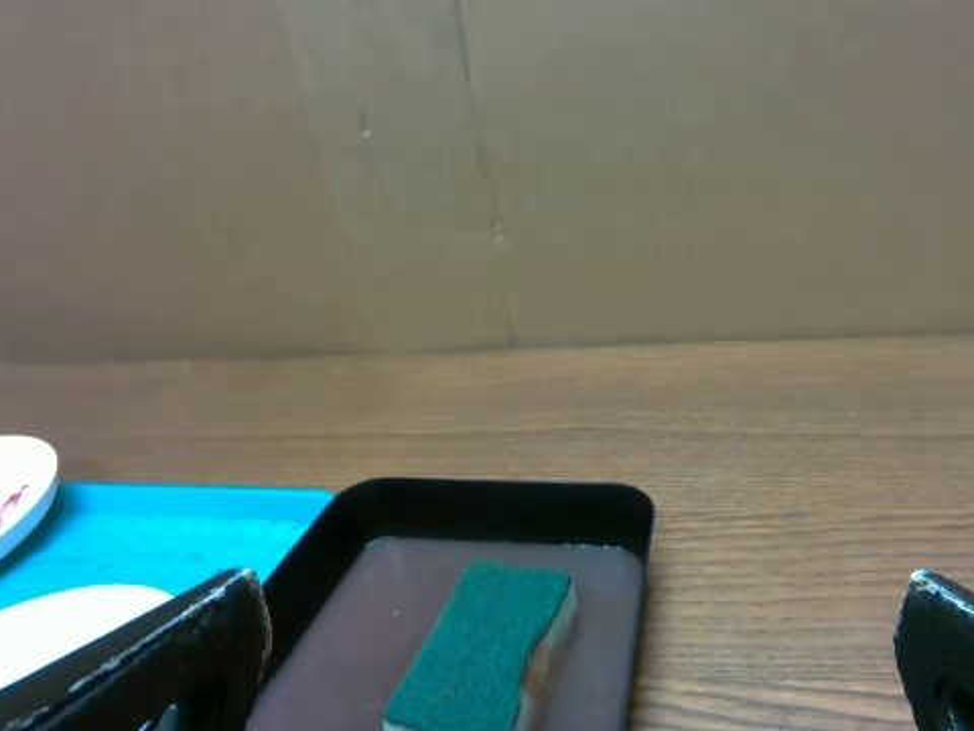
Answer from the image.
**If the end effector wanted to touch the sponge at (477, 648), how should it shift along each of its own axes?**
1.7 in left, 6.3 in down, 5.3 in forward.

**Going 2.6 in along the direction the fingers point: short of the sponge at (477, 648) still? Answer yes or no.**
Yes.

